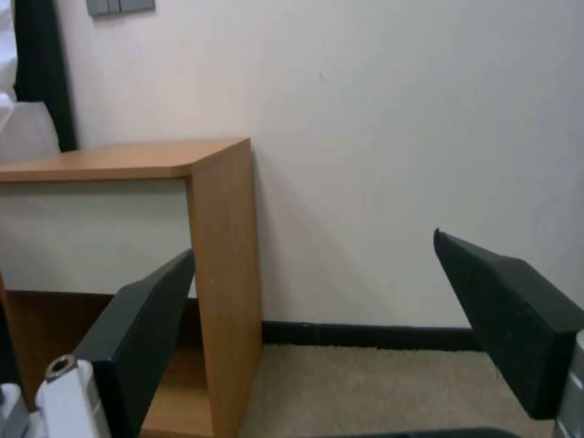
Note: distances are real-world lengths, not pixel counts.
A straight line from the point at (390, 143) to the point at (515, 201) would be 12.3 in long.
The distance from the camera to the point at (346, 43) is 26.5 in.
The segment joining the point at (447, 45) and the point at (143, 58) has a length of 28.3 in.
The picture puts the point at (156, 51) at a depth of 28.7 in.
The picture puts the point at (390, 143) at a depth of 27.8 in.
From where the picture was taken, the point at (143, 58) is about 29.0 in away.
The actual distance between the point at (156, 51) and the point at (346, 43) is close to 18.3 in.
